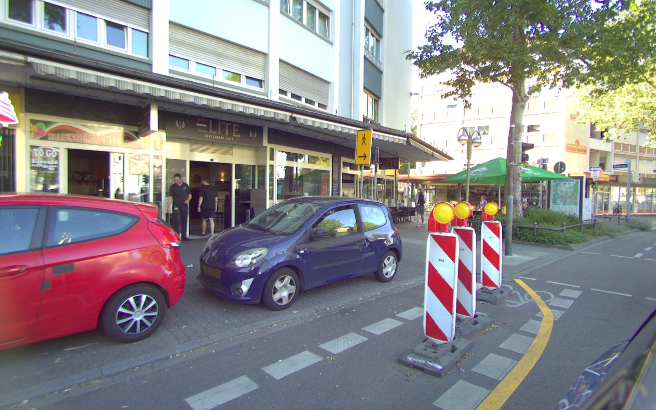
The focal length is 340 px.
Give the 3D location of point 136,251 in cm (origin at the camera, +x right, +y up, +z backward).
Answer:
(-192, -50, -348)

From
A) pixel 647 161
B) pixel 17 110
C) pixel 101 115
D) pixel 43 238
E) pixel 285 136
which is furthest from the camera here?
pixel 647 161

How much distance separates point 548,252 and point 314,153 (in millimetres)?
8091

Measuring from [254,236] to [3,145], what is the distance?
257 inches

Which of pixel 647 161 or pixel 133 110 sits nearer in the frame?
pixel 133 110

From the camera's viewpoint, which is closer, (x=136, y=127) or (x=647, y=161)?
(x=136, y=127)

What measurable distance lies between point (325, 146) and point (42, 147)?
8787 millimetres

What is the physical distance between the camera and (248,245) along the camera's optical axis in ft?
14.7

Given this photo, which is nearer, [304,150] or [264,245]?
[264,245]

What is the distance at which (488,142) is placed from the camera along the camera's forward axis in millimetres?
31975

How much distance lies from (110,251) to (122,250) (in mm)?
100

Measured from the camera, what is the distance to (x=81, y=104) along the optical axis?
777 cm

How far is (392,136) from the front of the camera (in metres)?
12.1

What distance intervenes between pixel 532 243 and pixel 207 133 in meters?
10.6

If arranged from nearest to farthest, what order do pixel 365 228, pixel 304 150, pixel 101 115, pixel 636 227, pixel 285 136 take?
1. pixel 365 228
2. pixel 101 115
3. pixel 285 136
4. pixel 304 150
5. pixel 636 227

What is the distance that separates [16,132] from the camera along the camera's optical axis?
7.06 metres

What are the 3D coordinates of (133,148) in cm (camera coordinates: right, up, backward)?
(-479, 127, -854)

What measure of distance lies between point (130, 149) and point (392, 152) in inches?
502

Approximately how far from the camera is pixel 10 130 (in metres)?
6.96

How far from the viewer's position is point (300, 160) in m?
12.8

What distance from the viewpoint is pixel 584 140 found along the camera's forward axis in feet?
100

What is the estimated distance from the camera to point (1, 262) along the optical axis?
275 cm

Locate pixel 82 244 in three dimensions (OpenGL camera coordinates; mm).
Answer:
(-2247, -391, -3164)
